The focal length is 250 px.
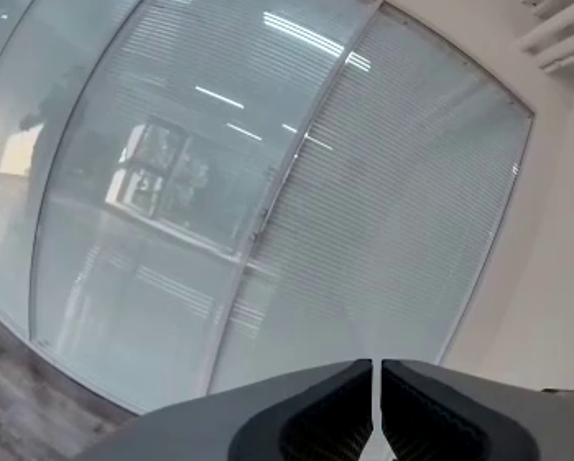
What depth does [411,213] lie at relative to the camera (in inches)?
41.52

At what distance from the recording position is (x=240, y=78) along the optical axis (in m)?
1.065

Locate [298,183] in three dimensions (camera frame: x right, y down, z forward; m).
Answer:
(0.045, -0.202, 1.082)

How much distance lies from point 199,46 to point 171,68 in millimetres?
159

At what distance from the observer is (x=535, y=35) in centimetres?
77.3

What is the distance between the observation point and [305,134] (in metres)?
1.056

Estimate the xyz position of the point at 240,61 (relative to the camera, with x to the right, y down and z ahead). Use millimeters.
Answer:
(-250, -754, 1061)

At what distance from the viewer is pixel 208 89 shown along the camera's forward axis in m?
1.075

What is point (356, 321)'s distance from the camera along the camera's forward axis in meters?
1.101

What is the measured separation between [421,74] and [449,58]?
234 millimetres

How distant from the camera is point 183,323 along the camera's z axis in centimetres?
112.9

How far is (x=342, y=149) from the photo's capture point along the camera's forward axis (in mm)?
1058

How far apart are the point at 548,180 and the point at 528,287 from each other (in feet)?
2.371

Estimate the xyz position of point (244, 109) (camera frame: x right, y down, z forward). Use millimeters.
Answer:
(-205, -520, 1072)

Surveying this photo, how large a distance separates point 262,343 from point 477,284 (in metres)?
1.160

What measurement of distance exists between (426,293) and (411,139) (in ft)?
2.564

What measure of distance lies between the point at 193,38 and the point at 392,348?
180.5 cm

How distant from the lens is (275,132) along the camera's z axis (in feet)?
3.506
